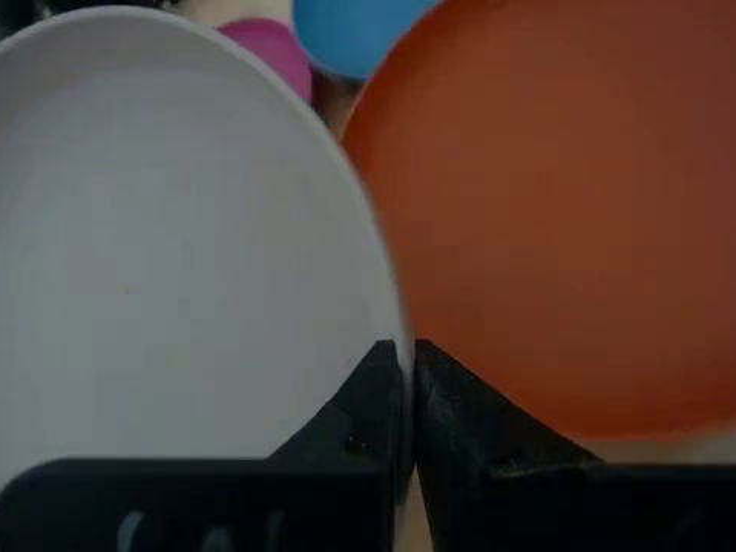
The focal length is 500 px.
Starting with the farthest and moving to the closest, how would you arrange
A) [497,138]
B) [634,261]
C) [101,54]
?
[497,138], [634,261], [101,54]

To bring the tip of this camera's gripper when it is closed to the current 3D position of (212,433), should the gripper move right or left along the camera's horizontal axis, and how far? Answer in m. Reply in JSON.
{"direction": "left", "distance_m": 0.052}

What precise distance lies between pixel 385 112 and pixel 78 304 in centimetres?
15.6

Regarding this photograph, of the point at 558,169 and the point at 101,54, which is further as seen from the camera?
the point at 558,169

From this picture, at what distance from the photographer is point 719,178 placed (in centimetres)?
17.0

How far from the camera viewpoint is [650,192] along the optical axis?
0.595 ft

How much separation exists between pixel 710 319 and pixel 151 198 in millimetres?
174

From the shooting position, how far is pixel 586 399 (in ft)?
0.544

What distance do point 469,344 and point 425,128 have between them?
0.108 metres

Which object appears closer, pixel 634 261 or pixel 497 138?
pixel 634 261

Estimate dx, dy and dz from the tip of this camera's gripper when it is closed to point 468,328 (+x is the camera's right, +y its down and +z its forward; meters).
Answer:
(0.030, 0.000, 0.085)

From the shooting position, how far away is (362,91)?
0.762ft

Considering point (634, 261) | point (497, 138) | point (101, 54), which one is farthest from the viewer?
point (497, 138)

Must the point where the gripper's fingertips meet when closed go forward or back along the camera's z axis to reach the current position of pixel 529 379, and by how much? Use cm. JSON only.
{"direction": "forward", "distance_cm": 6.7}

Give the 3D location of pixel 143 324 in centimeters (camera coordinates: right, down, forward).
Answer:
(-6.6, 1.4, 14.4)

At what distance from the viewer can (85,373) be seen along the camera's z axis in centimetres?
15.1

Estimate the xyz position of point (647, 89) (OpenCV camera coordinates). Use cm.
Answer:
(10.8, -7.2, 19.2)

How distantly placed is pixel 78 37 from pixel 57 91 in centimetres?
2.1

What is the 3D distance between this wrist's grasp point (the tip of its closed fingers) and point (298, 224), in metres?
0.044

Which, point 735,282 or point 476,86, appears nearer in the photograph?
point 735,282

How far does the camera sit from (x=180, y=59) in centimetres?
12.7

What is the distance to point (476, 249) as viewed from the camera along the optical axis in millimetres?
207

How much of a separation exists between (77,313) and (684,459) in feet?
0.732

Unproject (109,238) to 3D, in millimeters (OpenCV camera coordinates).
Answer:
(-77, -11, 147)

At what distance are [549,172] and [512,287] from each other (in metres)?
0.051

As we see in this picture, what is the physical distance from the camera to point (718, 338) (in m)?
0.151

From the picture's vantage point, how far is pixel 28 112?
0.149 meters
